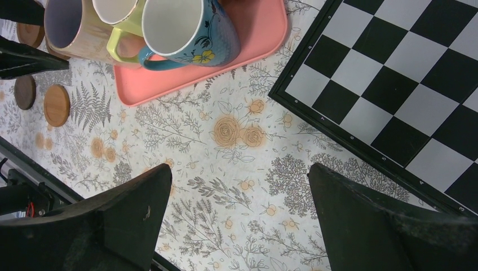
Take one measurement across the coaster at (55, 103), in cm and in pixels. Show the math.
True size ≈ 8.9 cm
Edges: (56, 84), (56, 126)
Size in pixels = 126 - 84 = 42 px
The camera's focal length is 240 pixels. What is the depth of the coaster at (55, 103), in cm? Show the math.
Depth = focal length · true size / size in pixels = 240 · 8.9 / 42 = 50.9 cm
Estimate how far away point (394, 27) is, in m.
0.231
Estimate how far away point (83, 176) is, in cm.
49.1
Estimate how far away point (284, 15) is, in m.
0.289
